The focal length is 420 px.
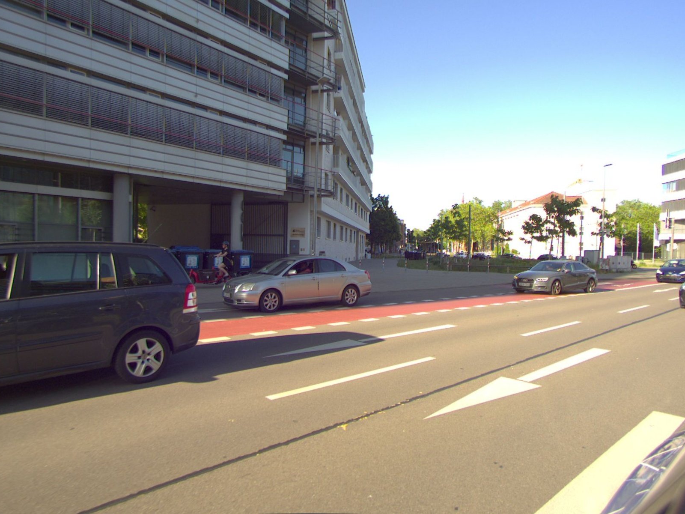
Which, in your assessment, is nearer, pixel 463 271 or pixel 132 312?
pixel 132 312

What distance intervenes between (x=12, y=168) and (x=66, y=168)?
180 cm

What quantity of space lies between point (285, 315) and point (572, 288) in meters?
15.6

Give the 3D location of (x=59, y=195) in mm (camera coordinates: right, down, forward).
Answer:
(-10986, -2286, 15731)

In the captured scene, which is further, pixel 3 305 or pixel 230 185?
pixel 230 185

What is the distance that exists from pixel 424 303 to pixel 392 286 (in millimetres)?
6458

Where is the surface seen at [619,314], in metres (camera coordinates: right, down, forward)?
(7.16, 1.42, 11.59)

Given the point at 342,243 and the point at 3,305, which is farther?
the point at 342,243

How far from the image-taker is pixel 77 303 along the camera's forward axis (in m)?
4.35

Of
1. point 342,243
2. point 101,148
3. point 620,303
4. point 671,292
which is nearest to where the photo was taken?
point 620,303

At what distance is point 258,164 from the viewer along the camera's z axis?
21.8 m

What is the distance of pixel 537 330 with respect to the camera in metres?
8.87

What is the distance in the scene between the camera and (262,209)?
2794 centimetres

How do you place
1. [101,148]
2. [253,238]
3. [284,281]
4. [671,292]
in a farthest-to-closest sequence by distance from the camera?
[253,238] > [671,292] > [101,148] > [284,281]

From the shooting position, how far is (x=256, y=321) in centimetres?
940

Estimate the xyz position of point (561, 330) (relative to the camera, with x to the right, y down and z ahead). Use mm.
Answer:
(4421, 1432, 8983)

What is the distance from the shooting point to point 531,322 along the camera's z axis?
9879 millimetres

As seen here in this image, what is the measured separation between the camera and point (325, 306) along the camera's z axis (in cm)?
1215

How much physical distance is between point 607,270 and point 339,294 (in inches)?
1242

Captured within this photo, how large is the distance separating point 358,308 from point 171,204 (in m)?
22.2

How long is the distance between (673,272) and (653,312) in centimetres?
1932

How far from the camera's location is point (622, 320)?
1046 centimetres

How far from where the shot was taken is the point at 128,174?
17.1 m
